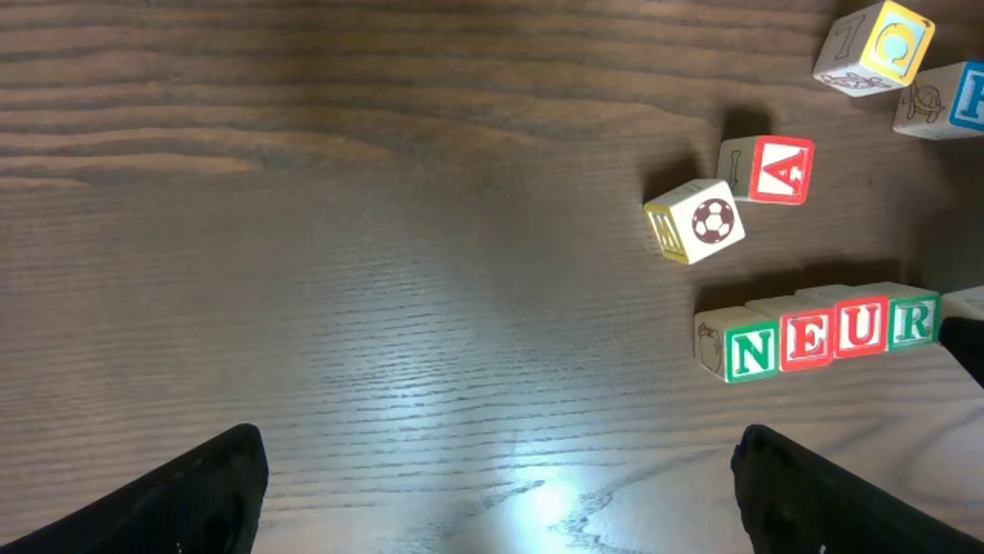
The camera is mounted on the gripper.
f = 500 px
**Question:** Whether the cube @ (877, 45) is to the gripper's right. Answer yes or no.
**Answer:** Yes.

**Question:** How much reach is still needed along the approach axis to get level with the cube @ (877, 45)? Measure in centimetres. Tell me briefly.
**Answer:** The cube @ (877, 45): 18.0 centimetres.

**Question:** What's the image-vertical offset of the cube @ (877, 45) from the gripper's line in the wrist camera? Measure in centimetres. Answer in a sentence.
**Answer:** Move 6.8 centimetres up.

